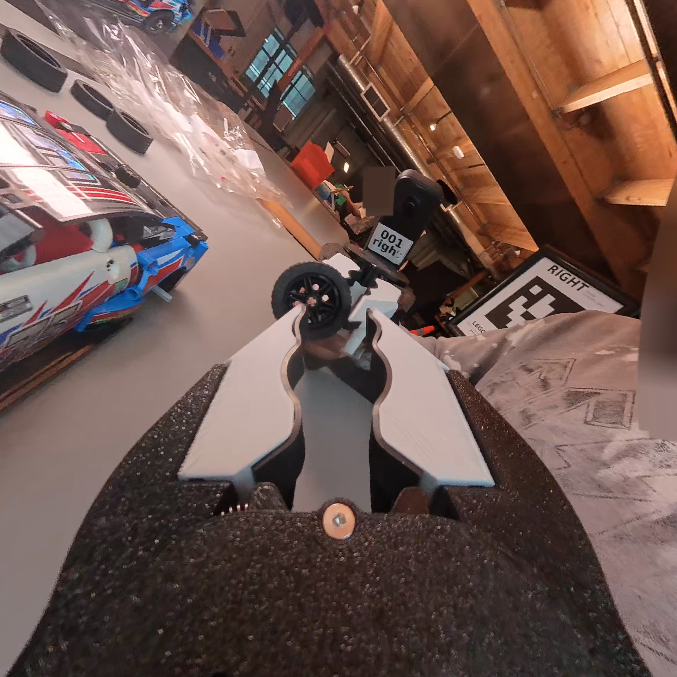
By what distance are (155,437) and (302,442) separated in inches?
1.43

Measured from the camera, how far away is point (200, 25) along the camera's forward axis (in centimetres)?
246.8

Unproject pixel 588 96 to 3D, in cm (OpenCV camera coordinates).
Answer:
(239.7, -232.6, 272.6)

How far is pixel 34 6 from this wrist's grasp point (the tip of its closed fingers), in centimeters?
60.7

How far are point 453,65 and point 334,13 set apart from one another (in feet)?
10.486

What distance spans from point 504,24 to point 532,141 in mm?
1177

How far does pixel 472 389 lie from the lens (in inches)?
3.39

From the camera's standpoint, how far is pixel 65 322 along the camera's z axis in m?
0.128

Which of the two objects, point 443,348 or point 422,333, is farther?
point 422,333

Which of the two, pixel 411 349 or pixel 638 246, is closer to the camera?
pixel 411 349

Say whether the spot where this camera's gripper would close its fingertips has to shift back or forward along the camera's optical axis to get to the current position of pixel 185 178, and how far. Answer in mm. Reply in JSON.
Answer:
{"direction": "forward", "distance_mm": 259}

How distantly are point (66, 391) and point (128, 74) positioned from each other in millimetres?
526

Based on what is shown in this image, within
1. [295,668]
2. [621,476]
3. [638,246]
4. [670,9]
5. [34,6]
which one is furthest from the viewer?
[638,246]

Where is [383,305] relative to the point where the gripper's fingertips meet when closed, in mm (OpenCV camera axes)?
(32, -9, 47)

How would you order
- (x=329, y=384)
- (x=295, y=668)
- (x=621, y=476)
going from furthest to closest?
(x=329, y=384)
(x=621, y=476)
(x=295, y=668)

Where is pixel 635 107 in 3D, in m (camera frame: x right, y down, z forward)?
(2.860, -2.228, 2.734)

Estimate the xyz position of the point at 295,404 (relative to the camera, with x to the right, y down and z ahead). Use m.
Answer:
(-0.012, 0.019, 0.081)

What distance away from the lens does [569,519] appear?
0.056 meters

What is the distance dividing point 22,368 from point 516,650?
0.182 metres

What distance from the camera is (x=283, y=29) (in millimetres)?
3975

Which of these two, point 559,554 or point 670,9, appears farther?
point 670,9

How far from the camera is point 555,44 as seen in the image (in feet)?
9.621

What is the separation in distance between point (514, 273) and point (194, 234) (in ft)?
2.508

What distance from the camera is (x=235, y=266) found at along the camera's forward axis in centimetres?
35.1

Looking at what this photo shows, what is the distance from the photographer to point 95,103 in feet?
1.064

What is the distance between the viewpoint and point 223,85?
3330 mm

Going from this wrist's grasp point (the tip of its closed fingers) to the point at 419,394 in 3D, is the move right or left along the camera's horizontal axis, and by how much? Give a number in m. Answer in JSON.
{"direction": "right", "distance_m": 0.024}
